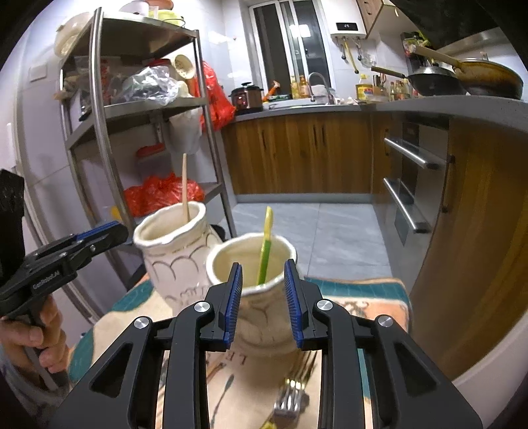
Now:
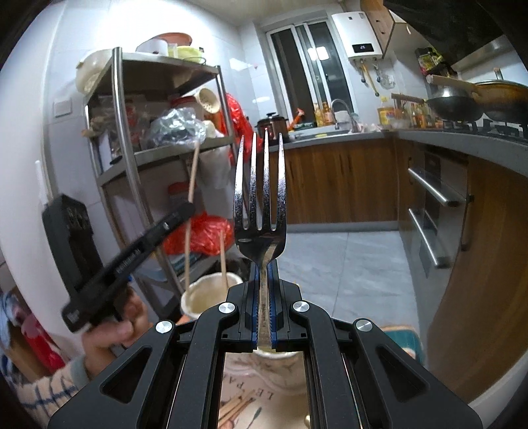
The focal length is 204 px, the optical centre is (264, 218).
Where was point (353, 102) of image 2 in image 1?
[332, 78]
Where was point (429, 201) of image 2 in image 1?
[406, 168]
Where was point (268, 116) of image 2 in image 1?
[243, 86]
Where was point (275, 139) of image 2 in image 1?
[249, 108]
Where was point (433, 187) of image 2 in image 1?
[412, 153]
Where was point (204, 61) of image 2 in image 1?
[183, 24]
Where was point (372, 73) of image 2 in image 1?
[353, 51]
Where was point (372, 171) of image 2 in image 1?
[346, 143]
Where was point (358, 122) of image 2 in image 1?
[334, 96]
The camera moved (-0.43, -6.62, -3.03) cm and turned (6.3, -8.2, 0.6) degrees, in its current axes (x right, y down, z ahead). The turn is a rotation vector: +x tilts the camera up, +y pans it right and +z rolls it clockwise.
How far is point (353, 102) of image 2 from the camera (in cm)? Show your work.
Match in image 1: (332, 78)
Lens distortion: too large to triangulate
Depth by eye ~ 163.1 cm
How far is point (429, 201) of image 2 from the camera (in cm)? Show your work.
Match in image 1: (406, 168)
Lens distortion: too large to triangulate
Depth by eye ~ 61.3 cm
